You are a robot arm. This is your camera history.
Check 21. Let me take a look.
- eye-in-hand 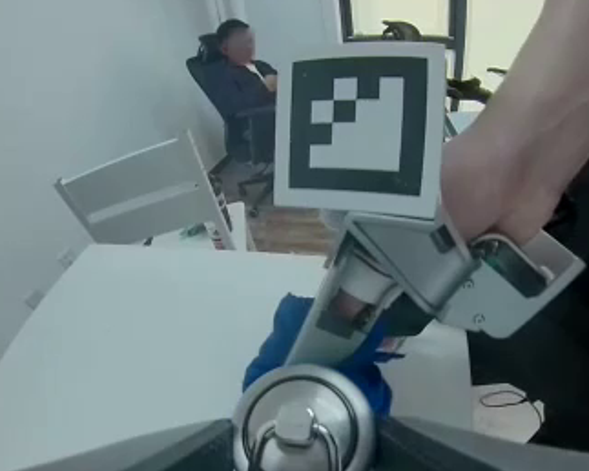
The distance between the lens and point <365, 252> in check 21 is 13 cm.
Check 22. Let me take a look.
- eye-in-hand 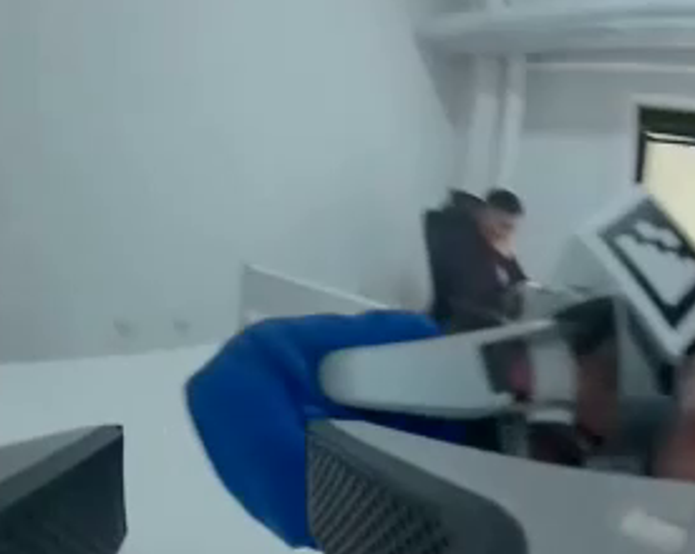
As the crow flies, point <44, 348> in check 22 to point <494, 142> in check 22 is 248 cm.
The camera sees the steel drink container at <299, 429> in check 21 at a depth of 6 cm.
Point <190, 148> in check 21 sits 55 cm from the camera.
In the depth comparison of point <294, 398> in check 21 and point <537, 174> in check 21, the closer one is point <294, 398> in check 21.
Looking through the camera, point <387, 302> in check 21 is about 13 cm away.
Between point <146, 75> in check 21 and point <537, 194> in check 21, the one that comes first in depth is point <537, 194> in check 21.
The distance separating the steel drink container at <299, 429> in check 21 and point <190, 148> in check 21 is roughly 58 cm.
